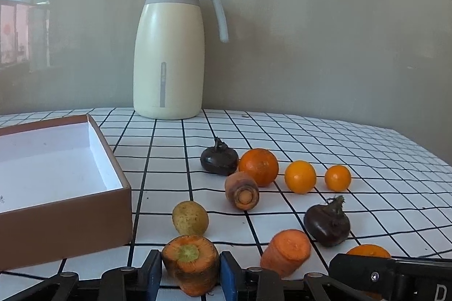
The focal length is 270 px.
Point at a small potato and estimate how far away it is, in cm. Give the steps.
Pixel: (190, 218)
Opposite edges: (171, 217), (208, 219)
Span in pixels = √((208 - 171)² + (219 - 217)²) = 37 px
Physical span ≈ 2.7 cm
Distance = focal length × physical span / span in pixels = 270 × 2.7 / 37 = 19.7 cm
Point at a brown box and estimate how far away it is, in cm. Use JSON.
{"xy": [9, 232], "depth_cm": 14.3}
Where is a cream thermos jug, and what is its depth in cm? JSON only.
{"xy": [169, 50], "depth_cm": 41.6}
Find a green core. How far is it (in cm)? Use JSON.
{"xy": [188, 253], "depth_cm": 14.3}
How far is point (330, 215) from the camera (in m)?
0.197
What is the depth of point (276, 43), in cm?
52.5
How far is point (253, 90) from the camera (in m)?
0.575
